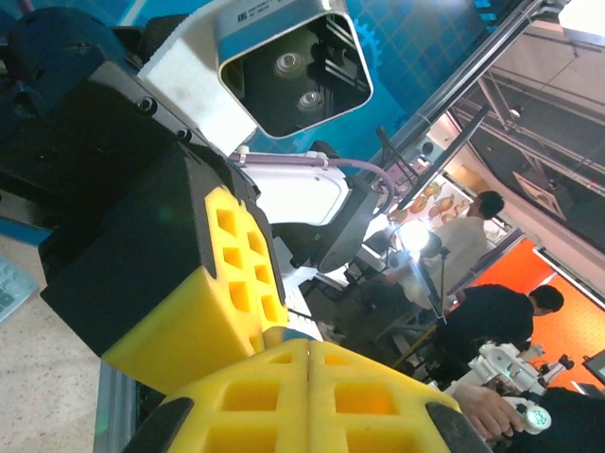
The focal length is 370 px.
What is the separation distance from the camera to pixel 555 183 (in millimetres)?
4022

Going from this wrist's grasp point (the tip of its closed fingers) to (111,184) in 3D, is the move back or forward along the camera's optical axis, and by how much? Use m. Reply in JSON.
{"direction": "forward", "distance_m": 0.024}

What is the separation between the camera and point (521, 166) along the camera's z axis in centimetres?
426.5

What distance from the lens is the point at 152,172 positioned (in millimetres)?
114

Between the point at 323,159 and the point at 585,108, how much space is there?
3793 mm

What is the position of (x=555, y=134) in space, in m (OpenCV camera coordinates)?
(2.520, -0.912, 3.627)

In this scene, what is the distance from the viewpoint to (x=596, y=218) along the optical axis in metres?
3.672

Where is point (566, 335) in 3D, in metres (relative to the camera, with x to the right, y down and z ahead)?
(2.323, 0.965, 3.199)

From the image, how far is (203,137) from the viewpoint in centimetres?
13.1

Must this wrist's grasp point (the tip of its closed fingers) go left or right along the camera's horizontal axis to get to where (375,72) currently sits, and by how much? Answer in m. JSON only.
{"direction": "right", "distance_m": 0.138}

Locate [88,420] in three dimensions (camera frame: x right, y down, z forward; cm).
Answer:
(-27.3, 24.9, 46.5)

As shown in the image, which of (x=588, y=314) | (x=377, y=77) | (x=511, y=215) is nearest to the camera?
(x=377, y=77)

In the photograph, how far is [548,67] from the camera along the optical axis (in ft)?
10.754

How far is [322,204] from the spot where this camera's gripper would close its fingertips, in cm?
26.1

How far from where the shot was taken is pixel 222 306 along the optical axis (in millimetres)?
88

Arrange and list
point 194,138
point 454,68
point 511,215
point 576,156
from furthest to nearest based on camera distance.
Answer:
point 511,215 > point 576,156 > point 454,68 > point 194,138

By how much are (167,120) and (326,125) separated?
0.646 meters

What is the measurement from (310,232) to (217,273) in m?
0.307

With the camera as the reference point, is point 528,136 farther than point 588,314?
Yes

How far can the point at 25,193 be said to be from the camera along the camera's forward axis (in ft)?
0.363

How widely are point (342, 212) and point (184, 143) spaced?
0.863 ft

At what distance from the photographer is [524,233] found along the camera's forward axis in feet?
13.130

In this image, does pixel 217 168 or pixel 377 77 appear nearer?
pixel 217 168

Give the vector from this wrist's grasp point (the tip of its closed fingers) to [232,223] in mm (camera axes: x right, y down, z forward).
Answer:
(-23, -35, 21)

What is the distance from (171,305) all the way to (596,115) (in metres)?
4.036

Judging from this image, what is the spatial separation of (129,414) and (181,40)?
1.780 feet

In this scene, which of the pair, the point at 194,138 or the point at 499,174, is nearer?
the point at 194,138
